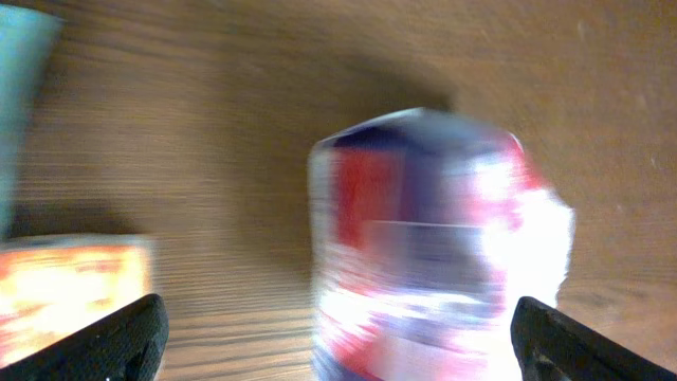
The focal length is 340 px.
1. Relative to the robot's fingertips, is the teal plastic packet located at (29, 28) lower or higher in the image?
Higher.
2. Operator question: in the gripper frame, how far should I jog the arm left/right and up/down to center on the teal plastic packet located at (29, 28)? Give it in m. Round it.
Left by 0.12 m, then up by 0.07 m.
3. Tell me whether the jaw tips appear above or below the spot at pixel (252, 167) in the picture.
Below.
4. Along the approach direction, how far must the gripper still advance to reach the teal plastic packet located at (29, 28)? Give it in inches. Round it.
Roughly 3 in.
